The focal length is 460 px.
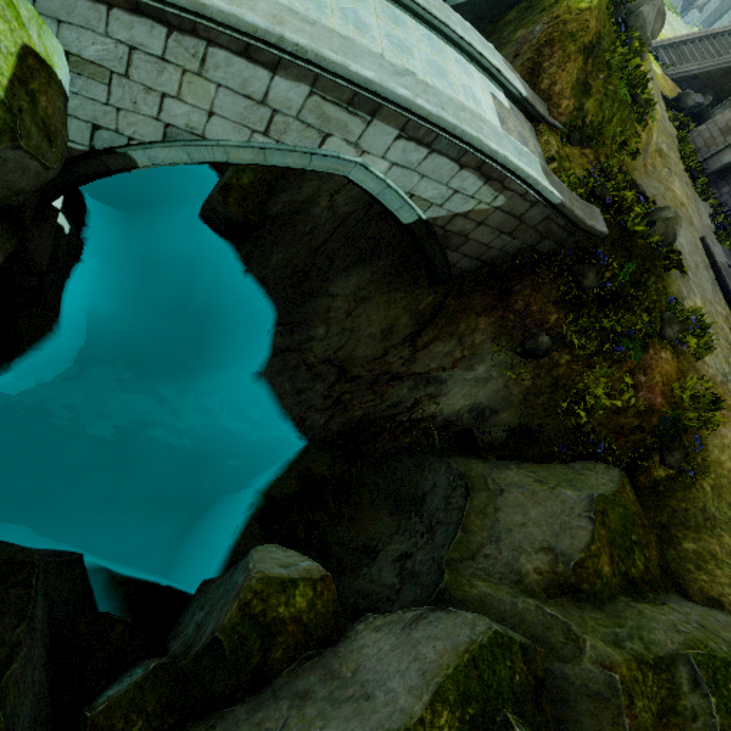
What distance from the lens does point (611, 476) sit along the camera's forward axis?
938cm

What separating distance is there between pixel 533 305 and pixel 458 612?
7.25 metres

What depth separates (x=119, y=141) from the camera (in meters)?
7.11

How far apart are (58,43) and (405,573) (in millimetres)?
9931

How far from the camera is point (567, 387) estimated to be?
10.5m

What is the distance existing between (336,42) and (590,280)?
7494mm

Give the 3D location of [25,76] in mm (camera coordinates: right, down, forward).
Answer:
(-3841, -3257, 5060)

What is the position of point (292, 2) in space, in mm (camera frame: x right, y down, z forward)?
(-1107, -5459, 6813)

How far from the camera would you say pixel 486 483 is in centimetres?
977

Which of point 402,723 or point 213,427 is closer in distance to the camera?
point 402,723

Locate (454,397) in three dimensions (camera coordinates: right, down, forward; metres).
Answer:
(2.16, 0.76, 11.28)

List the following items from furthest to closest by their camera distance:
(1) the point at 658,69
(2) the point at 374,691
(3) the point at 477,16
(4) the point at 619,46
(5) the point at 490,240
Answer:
(1) the point at 658,69, (3) the point at 477,16, (4) the point at 619,46, (5) the point at 490,240, (2) the point at 374,691

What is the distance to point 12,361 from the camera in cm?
1001

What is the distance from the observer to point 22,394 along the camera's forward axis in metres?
11.9

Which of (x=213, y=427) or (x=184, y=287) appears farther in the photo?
(x=184, y=287)

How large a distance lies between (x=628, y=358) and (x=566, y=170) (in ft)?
14.6

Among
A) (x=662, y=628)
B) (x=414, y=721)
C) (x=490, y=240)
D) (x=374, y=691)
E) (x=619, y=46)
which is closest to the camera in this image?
(x=414, y=721)

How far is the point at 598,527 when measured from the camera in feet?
25.6

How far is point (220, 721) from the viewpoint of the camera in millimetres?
6258

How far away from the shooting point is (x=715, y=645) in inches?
257

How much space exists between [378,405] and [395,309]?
102 inches

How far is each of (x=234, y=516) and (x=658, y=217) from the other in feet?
40.6

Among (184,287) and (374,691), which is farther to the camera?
(184,287)
